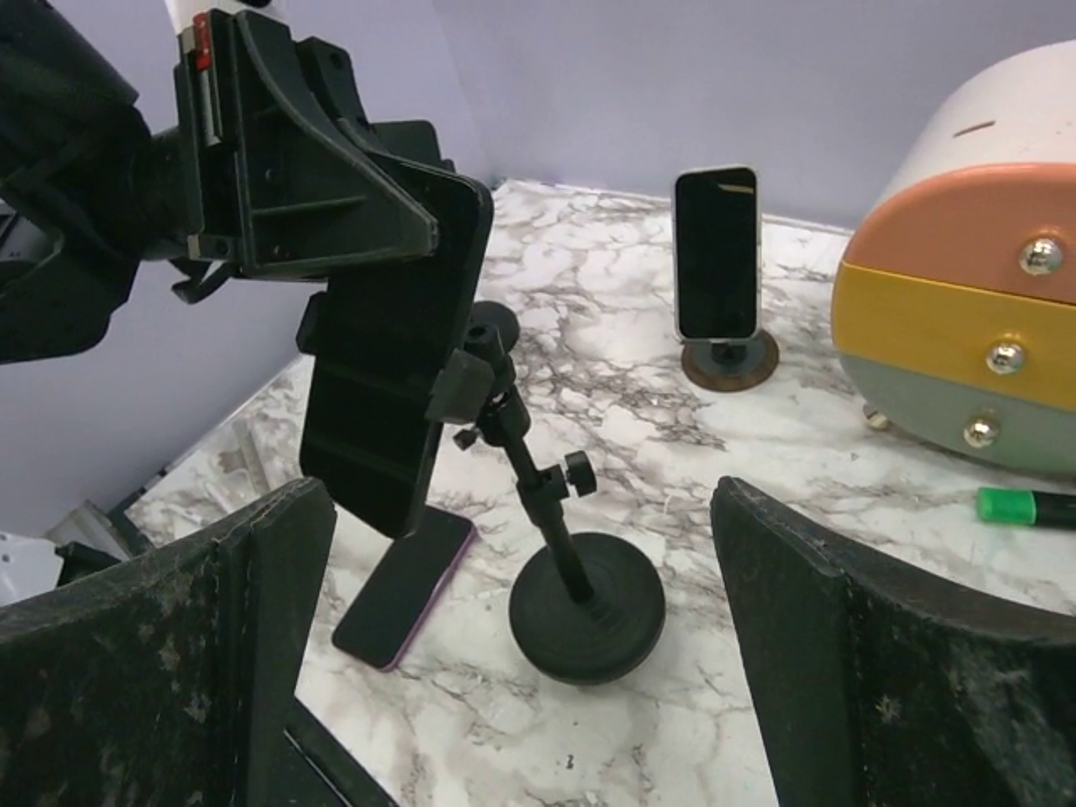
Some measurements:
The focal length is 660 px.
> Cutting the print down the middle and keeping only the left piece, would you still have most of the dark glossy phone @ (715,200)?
No
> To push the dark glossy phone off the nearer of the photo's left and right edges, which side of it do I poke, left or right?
Left
